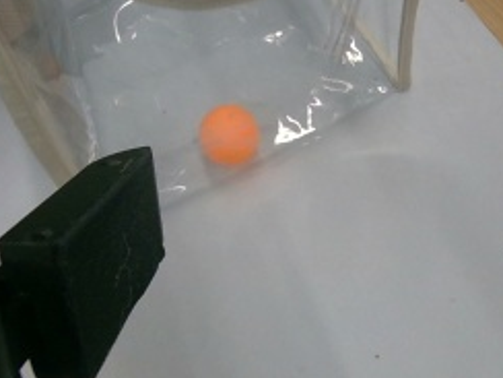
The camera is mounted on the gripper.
Measured from the camera, the ball at pixel (229,135) is 32.4 cm away.
The ball at pixel (229,135) is approximately 4.2 cm in width.
